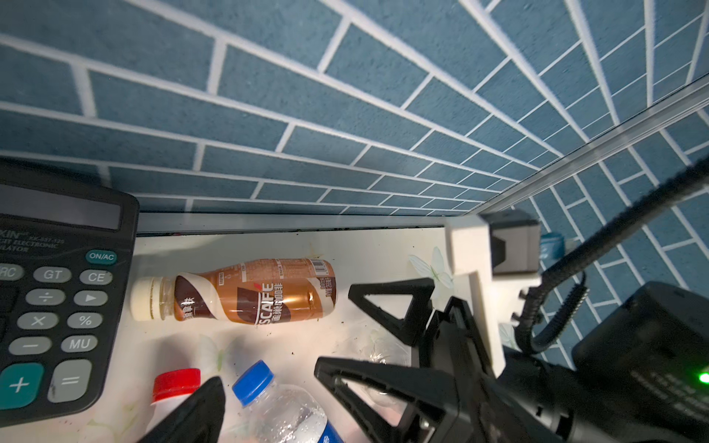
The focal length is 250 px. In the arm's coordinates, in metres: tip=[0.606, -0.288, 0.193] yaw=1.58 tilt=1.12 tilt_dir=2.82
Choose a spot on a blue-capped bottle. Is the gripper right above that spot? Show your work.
Blue-capped bottle: pixel (271, 428)
Going straight down, the gripper lands at: (239, 398)
Offset right in the image: about 0.042 m
Offset up in the image: about -0.021 m
Image right, in the arm's axes = (cos(yaw), sin(yaw)) = (cos(1.58), sin(1.58)) = (-0.009, 1.000)
Image up, in the arm's axes = (-sin(yaw), cos(yaw)) = (-1.000, -0.009)
Move = offset right * image right + offset up * image up = 0.042 * (-0.009, 1.000) + (-0.021) * (-1.000, -0.009) = (0.021, 0.042) m
New position = tip + move = (0.606, -0.288) + (0.021, 0.042) = (0.627, -0.246) m
Length of the move = sqrt(0.021^2 + 0.042^2) = 0.047 m
Lined up (within 0.02 m)? 0.047 >= 0.02, so no
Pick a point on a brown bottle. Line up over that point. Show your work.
Brown bottle: pixel (259, 291)
Going straight down, the gripper lands at: (239, 398)
Offset right in the image: about -0.005 m (measured in the arm's xy plane; from this camera angle, the point appears right of the landing spot)
Offset up in the image: about 0.072 m
Image right, in the arm's axes = (cos(yaw), sin(yaw)) = (cos(1.58), sin(1.58)) = (-0.009, 1.000)
Image up, in the arm's axes = (-sin(yaw), cos(yaw)) = (-1.000, -0.009)
Move = offset right * image right + offset up * image up = -0.005 * (-0.009, 1.000) + 0.072 * (-1.000, -0.009) = (-0.072, -0.006) m
New position = tip + move = (0.606, -0.288) + (-0.072, -0.006) = (0.534, -0.294) m
Length of the move = sqrt((-0.072)^2 + (-0.006)^2) = 0.072 m
Lined up before moving (within 0.02 m)? 0.072 >= 0.02, so no
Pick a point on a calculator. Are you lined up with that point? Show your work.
Calculator: pixel (67, 222)
Going straight down, the gripper lands at: (239, 398)
Offset right in the image: about -0.143 m
Offset up in the image: about 0.103 m
Image right, in the arm's axes = (cos(yaw), sin(yaw)) = (cos(1.58), sin(1.58)) = (-0.009, 1.000)
Image up, in the arm's axes = (-sin(yaw), cos(yaw)) = (-1.000, -0.009)
Move = offset right * image right + offset up * image up = -0.143 * (-0.009, 1.000) + 0.103 * (-1.000, -0.009) = (-0.102, -0.144) m
New position = tip + move = (0.606, -0.288) + (-0.102, -0.144) = (0.504, -0.432) m
Length of the move = sqrt((-0.102)^2 + (-0.144)^2) = 0.176 m
Lined up (within 0.02 m)? 0.176 >= 0.02, so no
